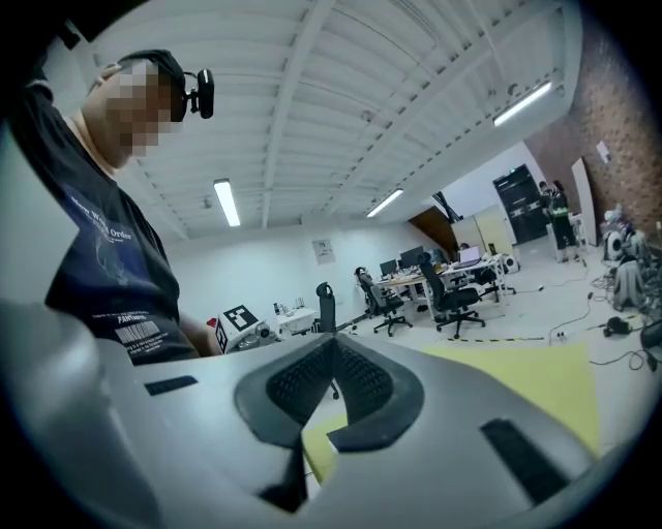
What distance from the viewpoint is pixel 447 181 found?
3000mm

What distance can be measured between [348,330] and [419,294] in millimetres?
2157

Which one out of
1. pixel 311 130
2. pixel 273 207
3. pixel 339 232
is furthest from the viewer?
pixel 339 232

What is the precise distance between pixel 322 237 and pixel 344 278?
1179 mm

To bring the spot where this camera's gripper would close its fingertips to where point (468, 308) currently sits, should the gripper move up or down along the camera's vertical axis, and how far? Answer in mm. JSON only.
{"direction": "down", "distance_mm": 581}

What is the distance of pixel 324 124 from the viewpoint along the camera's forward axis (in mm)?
1563

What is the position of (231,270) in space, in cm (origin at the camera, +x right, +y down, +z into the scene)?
(-211.6, 20.0, 296.1)

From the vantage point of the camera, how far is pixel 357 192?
336.8 centimetres

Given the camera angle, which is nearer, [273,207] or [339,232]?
[273,207]

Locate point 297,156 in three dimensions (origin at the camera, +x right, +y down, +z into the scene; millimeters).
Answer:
(-495, -1511, 1991)

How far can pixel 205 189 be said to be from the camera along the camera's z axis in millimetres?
1902

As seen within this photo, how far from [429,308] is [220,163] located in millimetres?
3811

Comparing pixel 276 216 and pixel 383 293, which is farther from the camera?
pixel 276 216

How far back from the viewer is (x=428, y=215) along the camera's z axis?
5.306 meters

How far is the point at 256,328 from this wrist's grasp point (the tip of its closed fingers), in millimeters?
207

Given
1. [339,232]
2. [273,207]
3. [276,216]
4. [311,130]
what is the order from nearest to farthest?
[311,130], [273,207], [276,216], [339,232]

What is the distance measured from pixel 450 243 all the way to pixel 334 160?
591.3 cm

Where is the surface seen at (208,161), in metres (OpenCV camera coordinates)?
(-1.577, -1.271, 1.489)

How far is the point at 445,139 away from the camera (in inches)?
81.59

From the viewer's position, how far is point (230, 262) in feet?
9.796

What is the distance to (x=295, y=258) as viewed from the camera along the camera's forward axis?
3.544m

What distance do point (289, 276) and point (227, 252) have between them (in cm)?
146.4

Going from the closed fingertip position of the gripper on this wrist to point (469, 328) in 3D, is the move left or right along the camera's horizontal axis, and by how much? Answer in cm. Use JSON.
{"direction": "right", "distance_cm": 179.4}

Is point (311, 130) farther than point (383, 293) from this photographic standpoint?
No

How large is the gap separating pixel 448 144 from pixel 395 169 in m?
1.218

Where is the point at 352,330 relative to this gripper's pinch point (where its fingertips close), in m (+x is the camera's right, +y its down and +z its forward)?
(0.451, 1.448, 3.084)

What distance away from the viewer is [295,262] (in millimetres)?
3519
